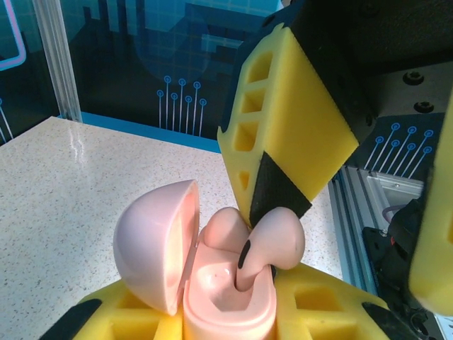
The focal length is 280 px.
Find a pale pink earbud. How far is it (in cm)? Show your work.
Position in the image: (276, 242)
Edge pixels: (239, 260), (302, 228)
Size in the image = √((302 − 239)² + (260 − 228)²) = 71 px
Actual size ≈ 1.7 cm
Distance from the camera = focal length × actual size ÷ size in the image = 280 × 1.7 ÷ 71 = 6.7 cm
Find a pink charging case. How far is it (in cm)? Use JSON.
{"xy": [168, 268], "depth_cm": 5.5}
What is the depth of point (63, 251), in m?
0.40
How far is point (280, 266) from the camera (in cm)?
6.7
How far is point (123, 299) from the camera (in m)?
0.06
